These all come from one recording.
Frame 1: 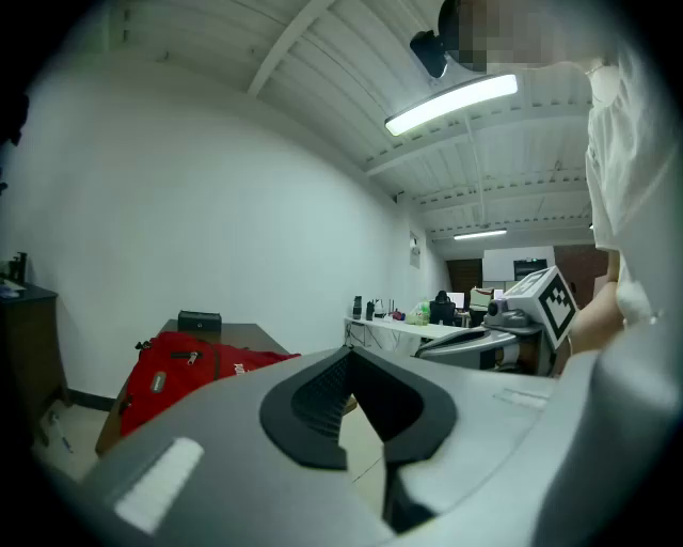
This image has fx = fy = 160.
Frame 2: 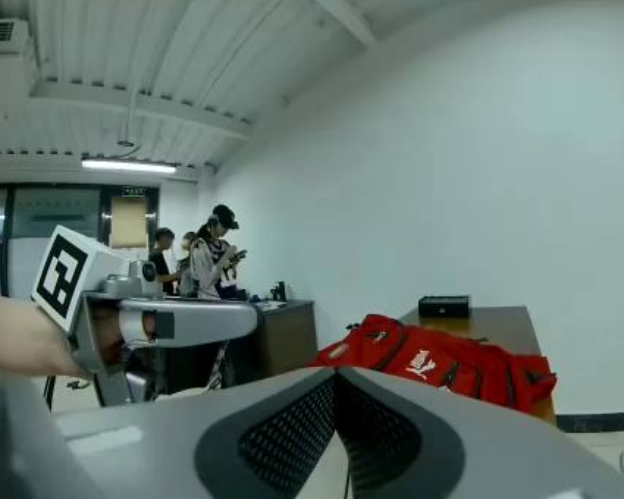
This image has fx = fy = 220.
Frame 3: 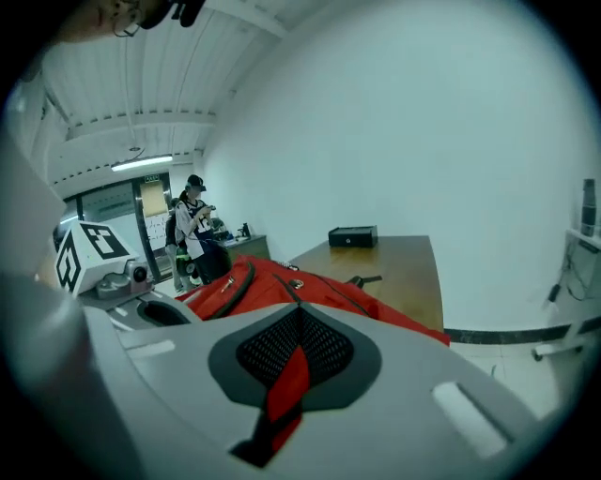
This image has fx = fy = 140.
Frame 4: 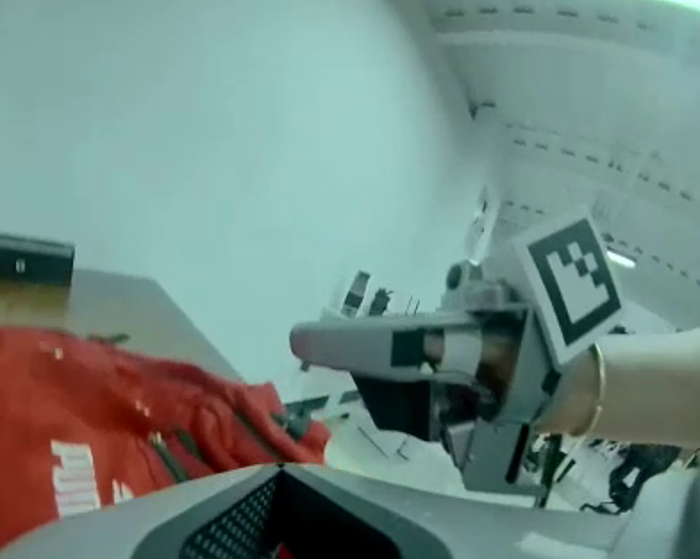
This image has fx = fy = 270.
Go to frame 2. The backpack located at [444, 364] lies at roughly 0.38 m from the camera.
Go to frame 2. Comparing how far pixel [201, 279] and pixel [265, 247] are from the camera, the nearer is pixel [201, 279].
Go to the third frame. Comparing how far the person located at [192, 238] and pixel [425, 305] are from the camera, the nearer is pixel [425, 305].
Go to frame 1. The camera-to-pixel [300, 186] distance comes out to 1.37 m.
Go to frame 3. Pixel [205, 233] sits 1.39 m from the camera.
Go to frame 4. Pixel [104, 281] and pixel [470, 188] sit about 2.59 m from each other.
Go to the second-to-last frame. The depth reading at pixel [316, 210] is 1.04 m.
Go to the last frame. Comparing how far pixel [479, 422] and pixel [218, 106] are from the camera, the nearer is pixel [479, 422].
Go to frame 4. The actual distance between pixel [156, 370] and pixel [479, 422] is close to 0.31 m.
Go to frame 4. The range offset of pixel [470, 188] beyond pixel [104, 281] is 1.84 m.
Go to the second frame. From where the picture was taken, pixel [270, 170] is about 2.29 m away.
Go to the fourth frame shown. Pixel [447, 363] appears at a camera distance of 0.13 m.
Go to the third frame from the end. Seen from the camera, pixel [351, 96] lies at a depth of 1.53 m.
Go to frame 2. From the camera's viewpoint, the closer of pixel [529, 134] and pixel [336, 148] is pixel [529, 134].
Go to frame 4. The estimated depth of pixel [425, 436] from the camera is 0.17 m.
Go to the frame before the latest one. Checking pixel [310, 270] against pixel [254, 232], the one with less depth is pixel [310, 270].
